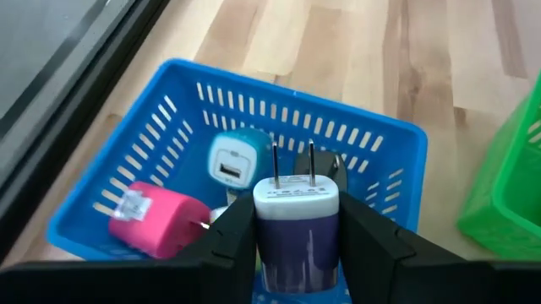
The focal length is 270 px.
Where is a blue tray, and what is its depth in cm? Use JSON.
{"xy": [198, 101], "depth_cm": 18.0}
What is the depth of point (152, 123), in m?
0.16
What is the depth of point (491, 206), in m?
0.13
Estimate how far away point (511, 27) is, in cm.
25.4
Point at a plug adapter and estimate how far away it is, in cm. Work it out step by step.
Position in the image: (296, 198)
Edge pixels: (257, 216), (338, 216)
Size in the image = 338 - 257 = 81 px
Real size ≈ 2.5 cm
Depth = focal length * real size / size in the image = 270 * 2.5 / 81 = 8.3 cm
